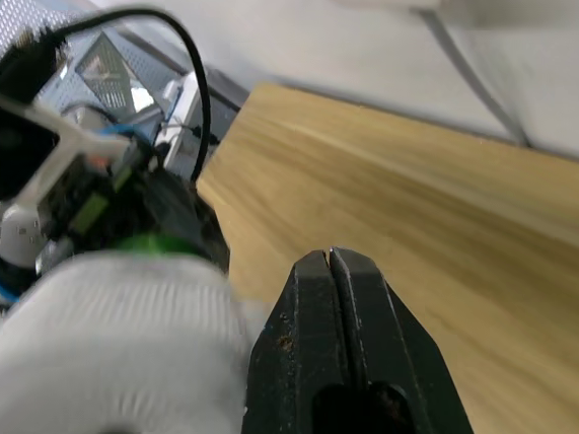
Prompt: From where this photo was taken, how far away is the surface at (514,99)? No need to be exact.
Response: About 287 millimetres.

Prompt: how far away is the heater at (113,383) from the camera in this shot
No need to be exact.
Response: About 73 millimetres.

Prompt: Tell me: the surface at (29,172) or the surface at (393,162), which is nearer the camera?
Response: The surface at (29,172).

Prompt: From the camera's viewpoint, is the surface at (66,193) closer in than the surface at (561,150)?
Response: Yes.

Prompt: What's the camera's distance to the surface at (335,146)? No need to be exact.
Response: About 490 millimetres.

